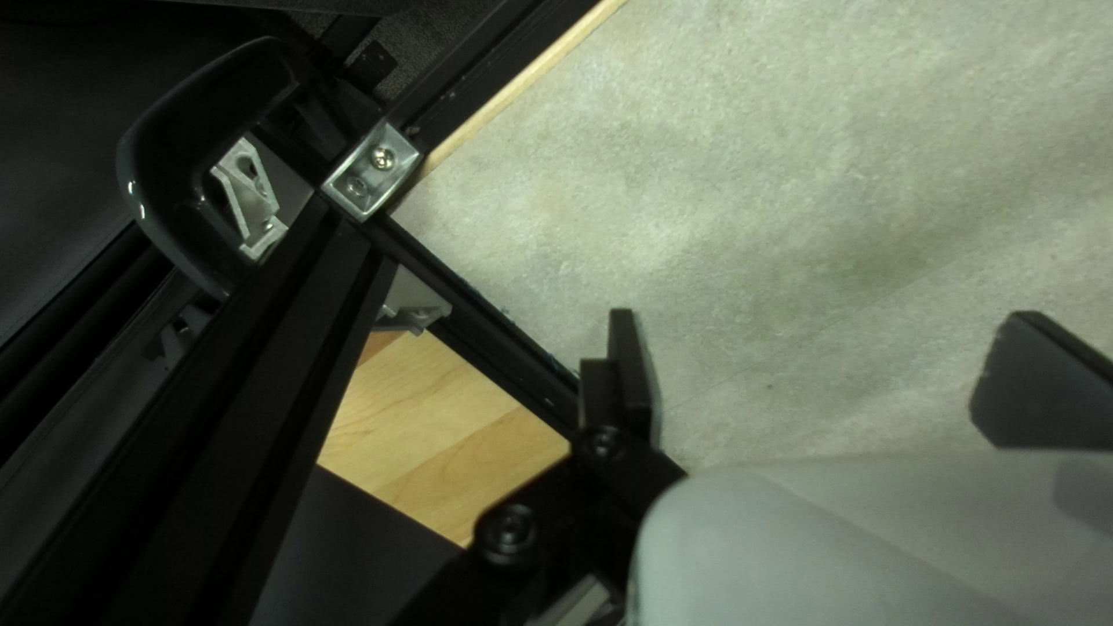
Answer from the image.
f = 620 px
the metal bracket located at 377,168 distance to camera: 230 mm
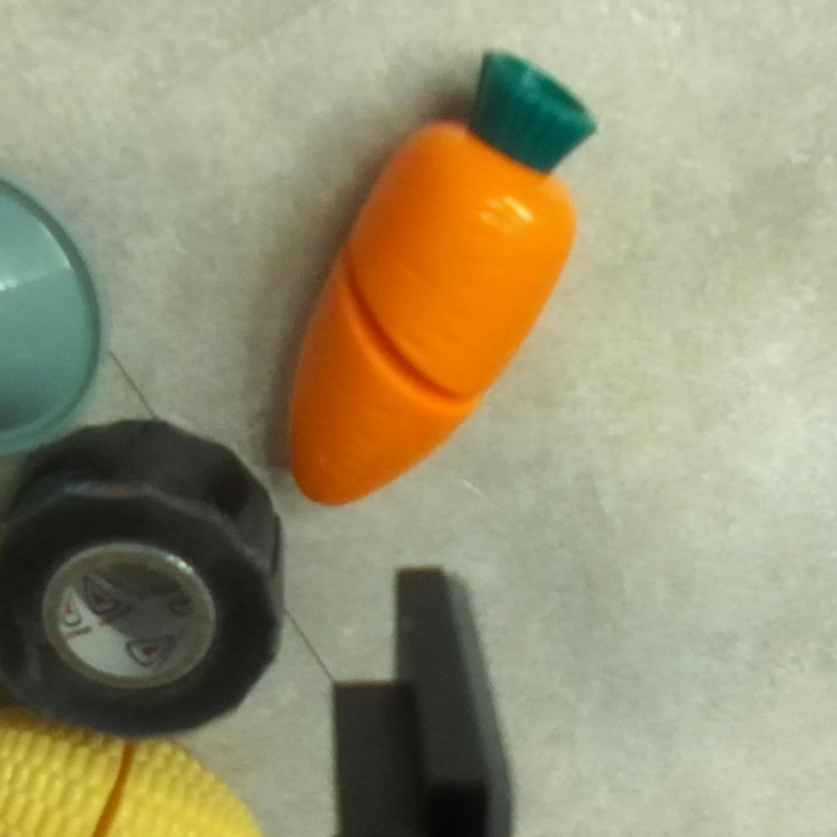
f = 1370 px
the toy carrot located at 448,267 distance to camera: 213 mm
